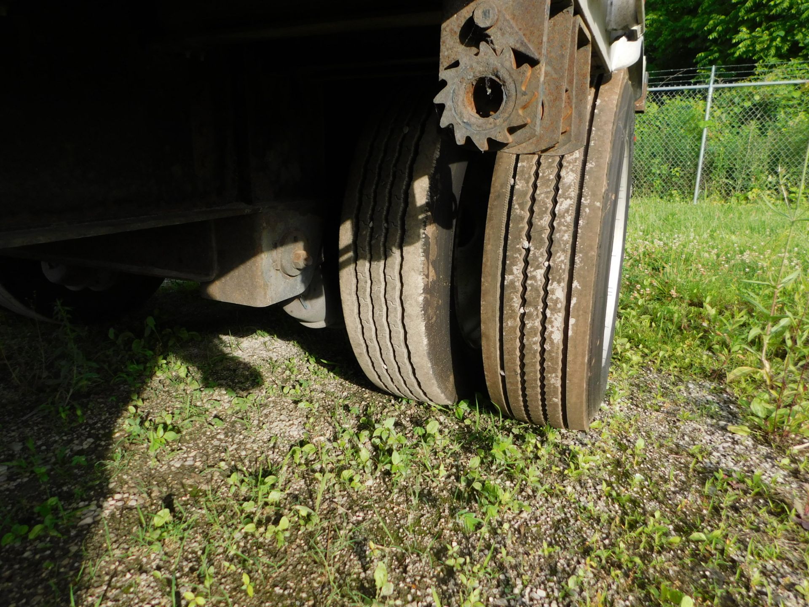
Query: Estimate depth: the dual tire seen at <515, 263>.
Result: 1.85 meters.
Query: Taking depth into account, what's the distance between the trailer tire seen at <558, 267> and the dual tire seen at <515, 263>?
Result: 0.11 meters.
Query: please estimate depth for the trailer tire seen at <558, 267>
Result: 1.81 meters.
